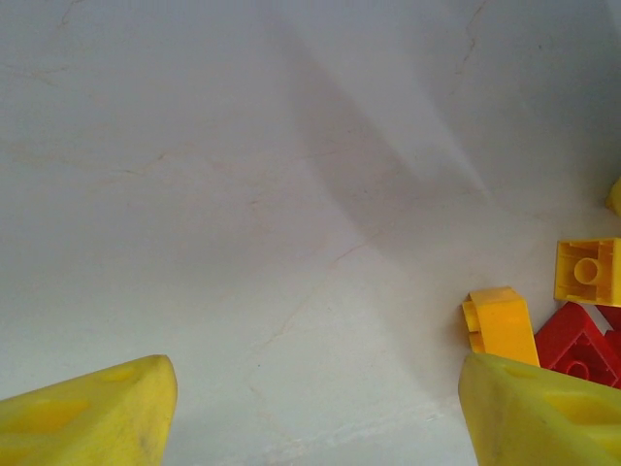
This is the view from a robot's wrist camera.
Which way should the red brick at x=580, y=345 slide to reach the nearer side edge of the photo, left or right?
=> Right
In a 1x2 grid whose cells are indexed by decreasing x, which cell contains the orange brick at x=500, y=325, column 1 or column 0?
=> Column 0
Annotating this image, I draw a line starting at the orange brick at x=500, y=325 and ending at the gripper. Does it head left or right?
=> Left
